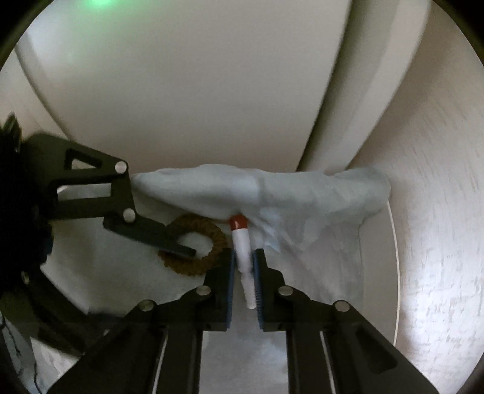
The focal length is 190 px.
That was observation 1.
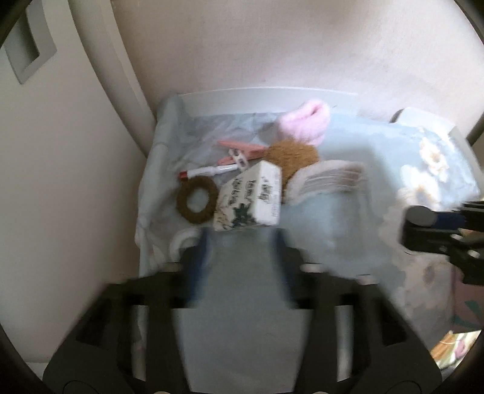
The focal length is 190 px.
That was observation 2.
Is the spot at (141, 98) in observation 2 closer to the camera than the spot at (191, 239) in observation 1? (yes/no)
No.

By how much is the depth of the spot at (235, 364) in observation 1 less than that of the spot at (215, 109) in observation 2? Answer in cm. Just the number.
17.9

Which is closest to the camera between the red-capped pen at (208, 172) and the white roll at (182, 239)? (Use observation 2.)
white roll

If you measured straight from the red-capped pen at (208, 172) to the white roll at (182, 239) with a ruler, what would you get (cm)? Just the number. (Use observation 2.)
8.3

